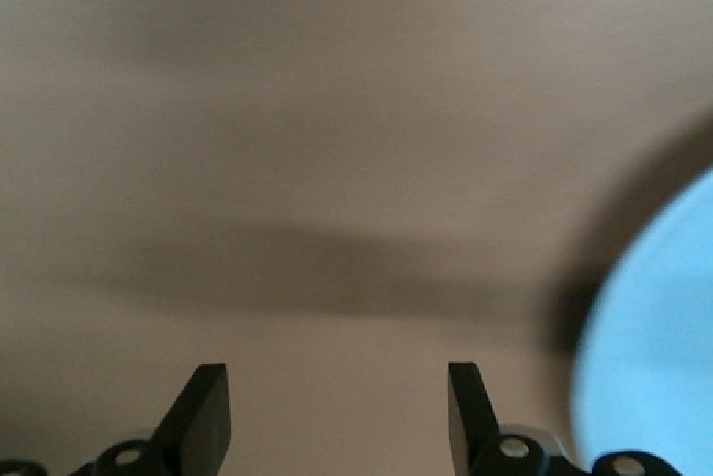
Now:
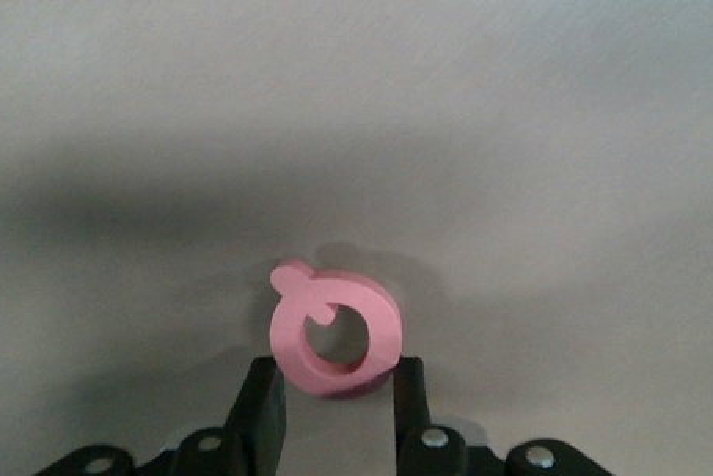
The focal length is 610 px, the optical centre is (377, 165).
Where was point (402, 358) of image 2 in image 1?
on the gripper
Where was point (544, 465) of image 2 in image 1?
on the gripper
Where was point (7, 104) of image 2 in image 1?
out of view
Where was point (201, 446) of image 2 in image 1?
on the gripper
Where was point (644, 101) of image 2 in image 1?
[129, 291]
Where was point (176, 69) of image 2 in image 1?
out of view
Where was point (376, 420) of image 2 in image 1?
out of view
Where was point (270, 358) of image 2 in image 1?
on the gripper
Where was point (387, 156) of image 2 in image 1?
out of view
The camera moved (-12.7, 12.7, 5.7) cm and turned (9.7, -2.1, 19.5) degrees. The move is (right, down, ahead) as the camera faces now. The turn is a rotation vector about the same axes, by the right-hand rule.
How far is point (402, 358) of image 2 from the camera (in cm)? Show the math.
Match in image 1: it moves with the camera, so can't triangulate
Depth: about 15.3 cm
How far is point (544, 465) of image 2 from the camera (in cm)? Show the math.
Match in image 1: it moves with the camera, so can't triangulate
Depth: about 10.5 cm
